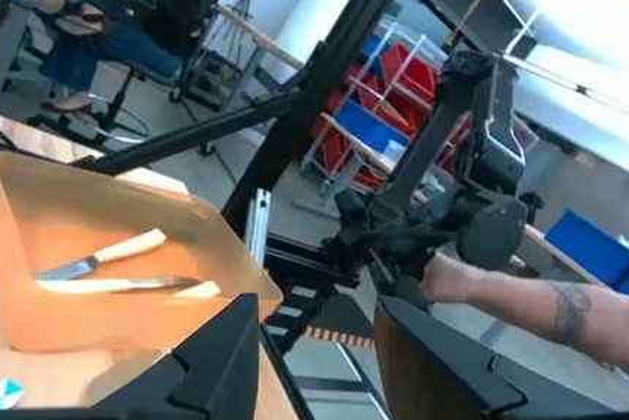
Input: In a 1x2 grid whose cells are indexed by increasing x, which cell contains the orange plastic tray seen at (x=59, y=211), column 0 or column 1?
Output: column 0
Input: To hold on to the blade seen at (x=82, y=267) for as long as possible while panning, which way should the camera go, left or right?
Output: left
